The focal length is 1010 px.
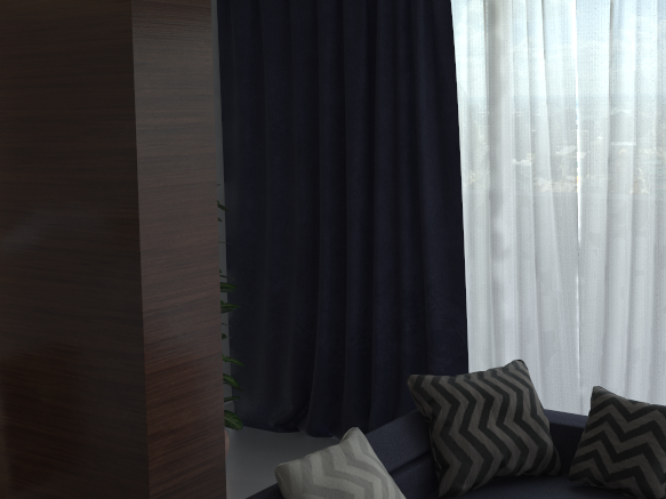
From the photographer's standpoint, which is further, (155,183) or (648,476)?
(155,183)

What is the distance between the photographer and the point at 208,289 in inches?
176

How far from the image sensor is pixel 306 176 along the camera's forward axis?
18.5 feet

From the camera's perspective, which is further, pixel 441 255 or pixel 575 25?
pixel 441 255

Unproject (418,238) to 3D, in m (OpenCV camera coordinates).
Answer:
(0.45, -0.06, 5.32)

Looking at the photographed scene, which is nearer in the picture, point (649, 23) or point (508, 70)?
point (649, 23)

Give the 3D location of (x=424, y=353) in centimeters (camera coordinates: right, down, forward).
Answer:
(49, 55, 541)

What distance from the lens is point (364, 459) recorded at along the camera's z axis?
353 cm

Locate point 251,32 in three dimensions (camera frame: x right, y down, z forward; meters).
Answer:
(-0.47, -1.25, 5.75)

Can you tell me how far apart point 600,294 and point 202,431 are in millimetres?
1952

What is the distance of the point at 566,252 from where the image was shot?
4.85 meters

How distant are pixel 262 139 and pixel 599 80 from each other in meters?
2.06

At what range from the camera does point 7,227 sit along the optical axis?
15.2 feet

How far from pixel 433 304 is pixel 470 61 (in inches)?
49.8

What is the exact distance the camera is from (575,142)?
474 centimetres

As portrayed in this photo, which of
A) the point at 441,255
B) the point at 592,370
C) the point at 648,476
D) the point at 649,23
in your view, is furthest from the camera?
the point at 441,255

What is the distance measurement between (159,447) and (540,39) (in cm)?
256

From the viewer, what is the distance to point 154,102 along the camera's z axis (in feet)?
13.5

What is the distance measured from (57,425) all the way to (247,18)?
248 centimetres

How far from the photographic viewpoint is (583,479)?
402 cm

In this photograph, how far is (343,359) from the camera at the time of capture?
5717 mm

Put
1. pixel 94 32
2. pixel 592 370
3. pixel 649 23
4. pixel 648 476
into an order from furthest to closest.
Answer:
pixel 592 370
pixel 649 23
pixel 94 32
pixel 648 476

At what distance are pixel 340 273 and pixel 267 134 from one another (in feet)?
2.94
